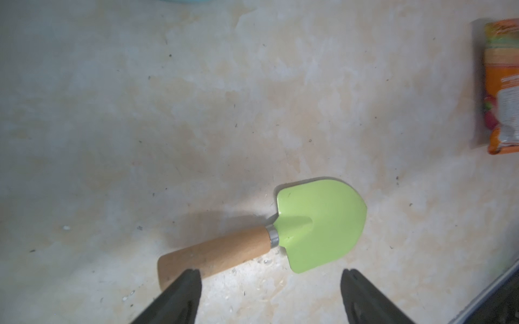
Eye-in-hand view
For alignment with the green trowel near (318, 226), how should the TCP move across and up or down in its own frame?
right by 0.051m, then down by 0.038m
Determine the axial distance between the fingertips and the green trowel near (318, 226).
0.074m
